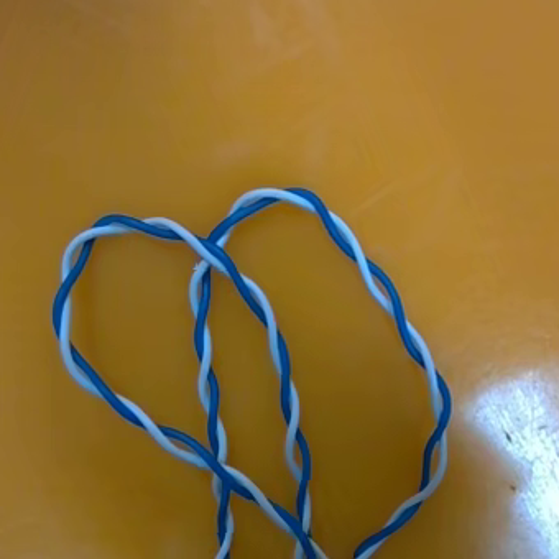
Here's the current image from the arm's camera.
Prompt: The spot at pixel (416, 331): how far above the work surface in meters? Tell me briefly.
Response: It's 0.000 m up.

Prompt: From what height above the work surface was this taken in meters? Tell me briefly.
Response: It's 0.086 m up.

